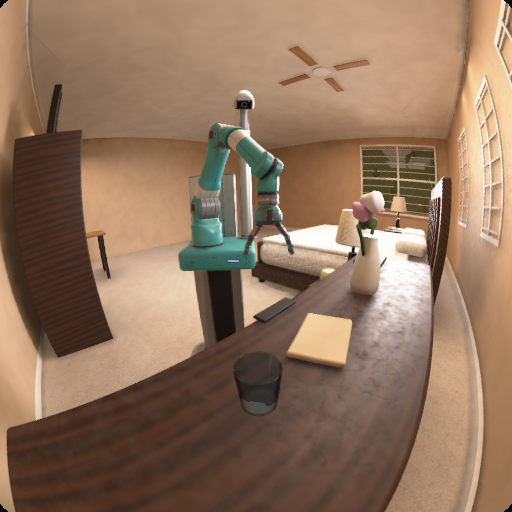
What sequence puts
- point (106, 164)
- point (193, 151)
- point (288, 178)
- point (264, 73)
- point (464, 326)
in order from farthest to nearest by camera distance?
1. point (288, 178)
2. point (193, 151)
3. point (106, 164)
4. point (264, 73)
5. point (464, 326)

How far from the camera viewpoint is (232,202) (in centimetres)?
101.1

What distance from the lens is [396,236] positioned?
111.42 inches

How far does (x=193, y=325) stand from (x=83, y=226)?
4.361ft

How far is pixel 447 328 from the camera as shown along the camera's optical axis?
145.0 centimetres

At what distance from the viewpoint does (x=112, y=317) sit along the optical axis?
6.400 ft

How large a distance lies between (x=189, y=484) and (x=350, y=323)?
54.1 cm

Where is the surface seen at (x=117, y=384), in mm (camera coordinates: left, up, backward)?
(972, -902, -1098)

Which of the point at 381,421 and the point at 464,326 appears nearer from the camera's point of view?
the point at 381,421

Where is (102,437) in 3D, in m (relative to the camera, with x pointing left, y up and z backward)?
(0.269, -0.318, -0.209)

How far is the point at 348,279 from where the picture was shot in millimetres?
904

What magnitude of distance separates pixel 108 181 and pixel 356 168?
650.6 cm

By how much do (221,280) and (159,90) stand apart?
321.1 centimetres

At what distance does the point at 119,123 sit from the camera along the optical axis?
10.493 ft

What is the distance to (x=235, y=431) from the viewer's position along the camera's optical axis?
0.901 ft

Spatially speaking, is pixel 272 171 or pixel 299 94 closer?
pixel 272 171

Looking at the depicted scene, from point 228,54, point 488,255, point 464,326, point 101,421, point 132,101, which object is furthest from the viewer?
point 132,101

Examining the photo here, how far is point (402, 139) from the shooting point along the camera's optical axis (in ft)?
13.495

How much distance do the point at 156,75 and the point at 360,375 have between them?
3462mm

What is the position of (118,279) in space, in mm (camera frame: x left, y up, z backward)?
(2295, -392, -3070)

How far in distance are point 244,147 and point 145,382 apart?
25.08 inches

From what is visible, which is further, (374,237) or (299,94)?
(299,94)

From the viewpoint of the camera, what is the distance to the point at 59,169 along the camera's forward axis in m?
1.051
